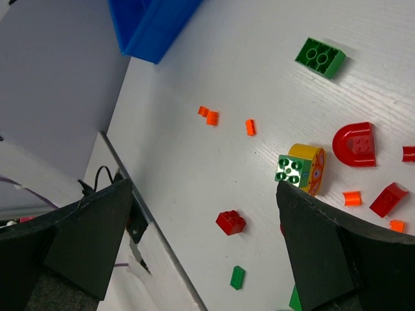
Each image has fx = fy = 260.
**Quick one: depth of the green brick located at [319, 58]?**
around 30.3 centimeters

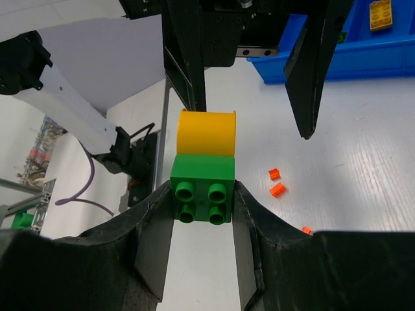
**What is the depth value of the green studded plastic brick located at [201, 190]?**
around 12.6 centimeters

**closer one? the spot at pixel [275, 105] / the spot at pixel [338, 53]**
the spot at pixel [338, 53]

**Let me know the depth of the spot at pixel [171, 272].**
around 48.7 centimeters

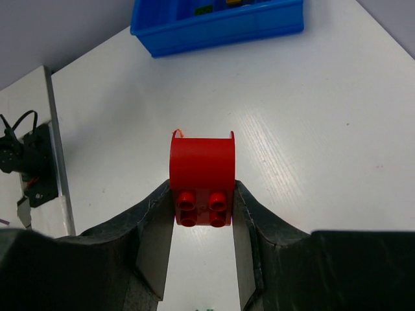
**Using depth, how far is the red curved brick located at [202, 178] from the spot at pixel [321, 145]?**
around 35.1 centimeters

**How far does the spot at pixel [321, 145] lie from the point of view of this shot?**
around 42.0 centimeters

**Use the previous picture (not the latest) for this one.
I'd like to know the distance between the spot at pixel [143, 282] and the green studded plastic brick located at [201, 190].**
around 5.5 centimeters

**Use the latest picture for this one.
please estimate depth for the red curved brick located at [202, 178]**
around 12.3 centimeters

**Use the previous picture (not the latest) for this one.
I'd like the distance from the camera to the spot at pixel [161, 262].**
around 10.5 centimeters

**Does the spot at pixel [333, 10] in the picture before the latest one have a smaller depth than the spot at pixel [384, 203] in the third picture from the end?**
yes

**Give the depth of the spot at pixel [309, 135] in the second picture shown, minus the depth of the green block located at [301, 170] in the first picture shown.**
-8.4 centimeters

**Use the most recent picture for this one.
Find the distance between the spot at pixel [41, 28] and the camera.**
around 62.5 centimeters

